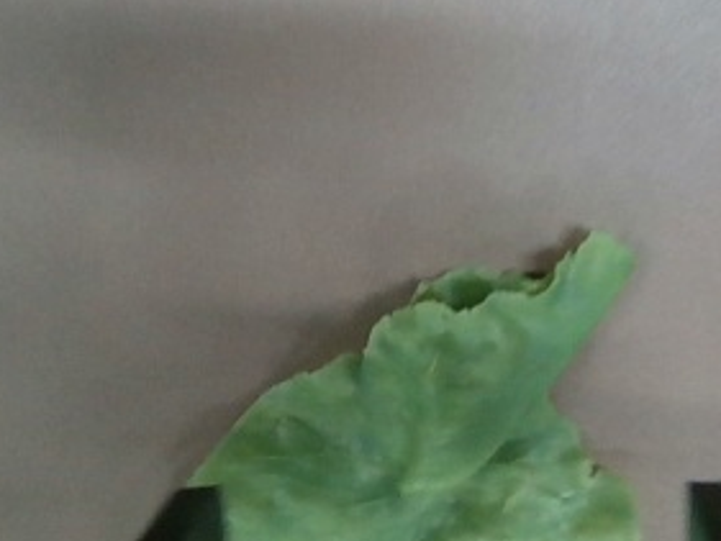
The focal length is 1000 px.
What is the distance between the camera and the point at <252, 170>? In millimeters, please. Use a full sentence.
Looking through the camera, the point at <252, 170> is about 235mm away.
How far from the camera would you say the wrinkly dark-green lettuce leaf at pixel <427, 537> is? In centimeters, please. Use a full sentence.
The estimated depth of the wrinkly dark-green lettuce leaf at pixel <427, 537> from the camera is 25.2cm.
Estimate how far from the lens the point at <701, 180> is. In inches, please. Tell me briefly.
The point at <701, 180> sits 8.9in from the camera.
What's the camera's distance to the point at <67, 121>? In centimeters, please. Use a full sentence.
The distance between the lens and the point at <67, 121> is 23.5cm.
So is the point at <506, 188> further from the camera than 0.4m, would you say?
No
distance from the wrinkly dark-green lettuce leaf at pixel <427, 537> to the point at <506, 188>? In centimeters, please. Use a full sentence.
distance from the wrinkly dark-green lettuce leaf at pixel <427, 537> to the point at <506, 188> is roughly 8.8cm
